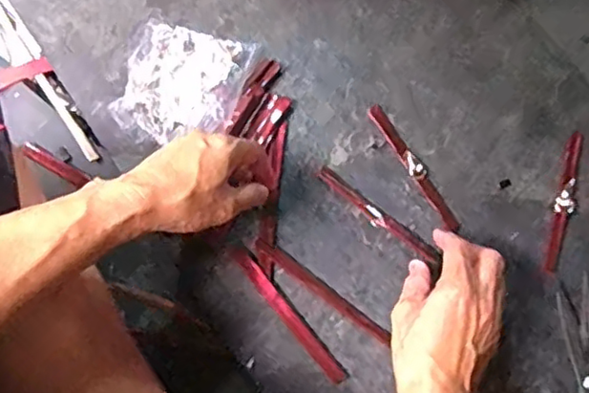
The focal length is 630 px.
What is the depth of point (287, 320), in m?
0.56
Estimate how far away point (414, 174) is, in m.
0.60
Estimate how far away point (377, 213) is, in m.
0.59
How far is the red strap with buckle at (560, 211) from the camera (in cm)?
59.6
